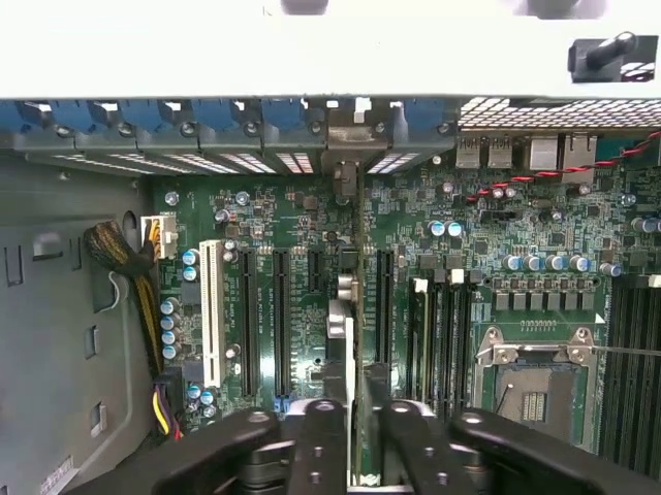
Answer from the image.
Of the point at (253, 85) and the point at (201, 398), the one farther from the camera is the point at (201, 398).
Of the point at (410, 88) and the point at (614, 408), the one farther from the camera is the point at (614, 408).
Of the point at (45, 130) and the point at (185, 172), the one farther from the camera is the point at (185, 172).
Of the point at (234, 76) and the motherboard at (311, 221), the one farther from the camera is the motherboard at (311, 221).
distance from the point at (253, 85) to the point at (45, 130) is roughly 0.084 metres
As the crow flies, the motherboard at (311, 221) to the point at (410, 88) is 0.157 metres.
